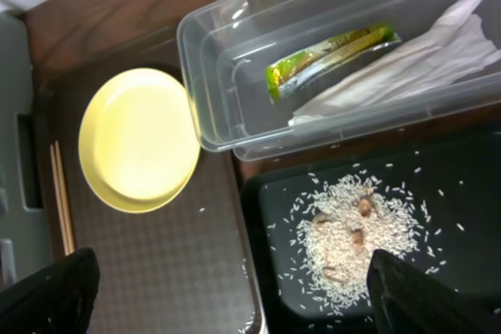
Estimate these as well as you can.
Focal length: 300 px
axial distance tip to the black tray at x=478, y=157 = 7 inches
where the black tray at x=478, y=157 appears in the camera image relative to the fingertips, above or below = above
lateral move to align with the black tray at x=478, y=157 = right by 9 inches
